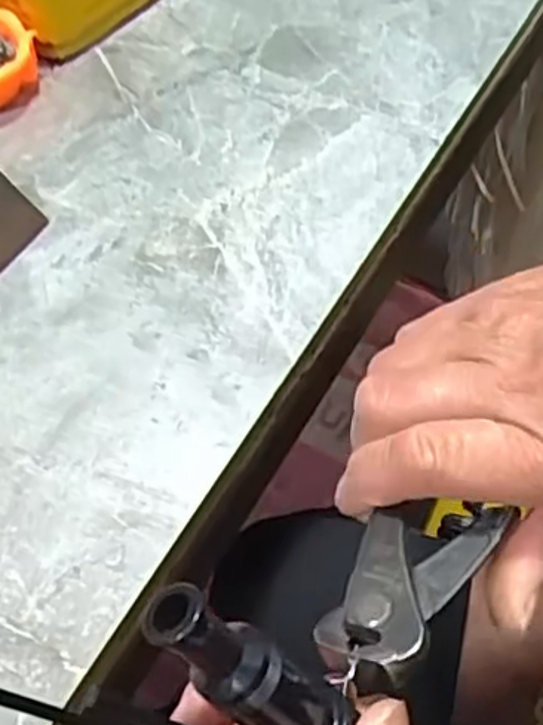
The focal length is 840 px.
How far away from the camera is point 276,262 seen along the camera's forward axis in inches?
17.13

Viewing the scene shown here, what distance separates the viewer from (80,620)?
322 millimetres

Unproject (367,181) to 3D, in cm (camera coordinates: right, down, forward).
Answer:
(5.3, -9.7, 47.0)

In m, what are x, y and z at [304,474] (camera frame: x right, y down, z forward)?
(0.052, 0.173, 1.286)

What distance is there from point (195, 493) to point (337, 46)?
12.88 inches

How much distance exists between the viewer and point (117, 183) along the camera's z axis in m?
0.48

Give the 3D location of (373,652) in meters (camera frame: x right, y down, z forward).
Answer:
(0.025, 0.072, 0.202)

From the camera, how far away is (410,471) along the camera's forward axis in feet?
0.74

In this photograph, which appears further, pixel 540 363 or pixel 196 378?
pixel 196 378

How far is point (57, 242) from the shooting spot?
0.45 m

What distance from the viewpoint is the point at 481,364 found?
23.6cm

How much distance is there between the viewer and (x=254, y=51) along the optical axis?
1.812ft

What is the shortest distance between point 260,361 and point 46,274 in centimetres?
12.4

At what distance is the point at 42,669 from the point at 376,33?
0.43 metres

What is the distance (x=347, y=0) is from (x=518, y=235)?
603 mm

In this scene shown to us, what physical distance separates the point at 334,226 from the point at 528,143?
2.065 ft

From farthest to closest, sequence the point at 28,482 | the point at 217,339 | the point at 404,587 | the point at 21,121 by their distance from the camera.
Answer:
1. the point at 21,121
2. the point at 217,339
3. the point at 28,482
4. the point at 404,587

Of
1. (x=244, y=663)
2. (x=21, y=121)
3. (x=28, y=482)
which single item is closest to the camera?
(x=244, y=663)

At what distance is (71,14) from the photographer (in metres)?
0.56

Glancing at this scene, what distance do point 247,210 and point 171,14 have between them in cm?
20.4

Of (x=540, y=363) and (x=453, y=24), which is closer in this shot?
(x=540, y=363)

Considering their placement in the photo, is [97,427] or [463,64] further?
[463,64]

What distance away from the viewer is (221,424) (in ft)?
1.23
